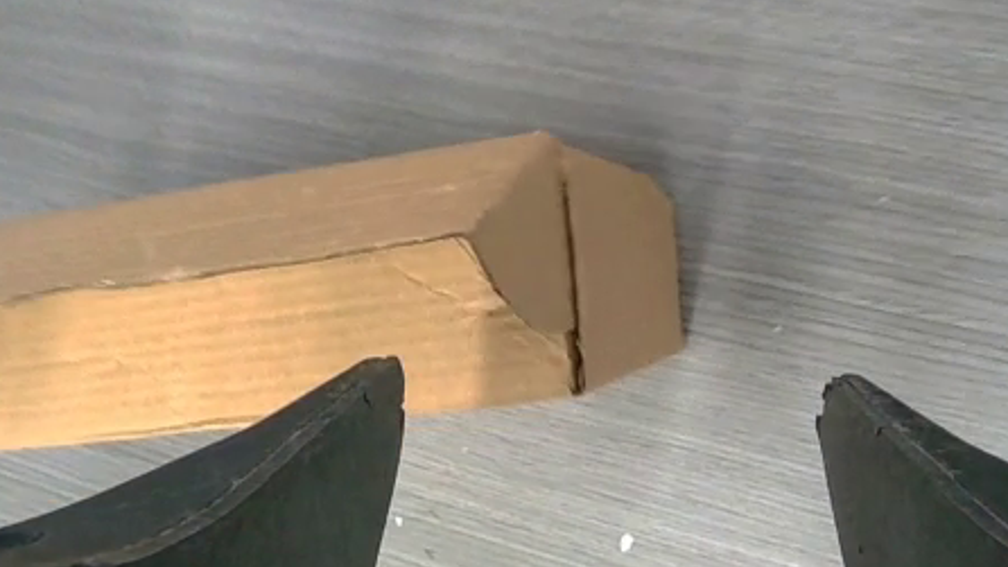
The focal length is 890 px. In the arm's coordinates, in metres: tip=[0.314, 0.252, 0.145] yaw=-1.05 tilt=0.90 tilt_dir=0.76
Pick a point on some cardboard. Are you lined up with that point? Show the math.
Cardboard: at (161, 344)
Where the gripper would land if lowered vertically: (733, 338)
Gap right in the image ≈ -0.123 m
Gap up in the image ≈ 0.001 m
Image right, in the arm's axes = (cos(yaw), sin(yaw)) = (cos(-1.05), sin(-1.05)) = (0.498, -0.867)
Image up, in the arm's axes = (-sin(yaw), cos(yaw)) = (0.867, 0.498)
Move = gap right × image right + gap up × image up = -0.123 × (0.498, -0.867) + 0.001 × (0.867, 0.498) = (-0.060, 0.107) m
Goal = tip + move = (0.314, 0.252) + (-0.060, 0.107) = (0.254, 0.359) m
Distance to move = √((-0.060)² + 0.107²) = 0.123 m
Lined up (within 0.02 m)? 0.123 ≥ 0.02, so no
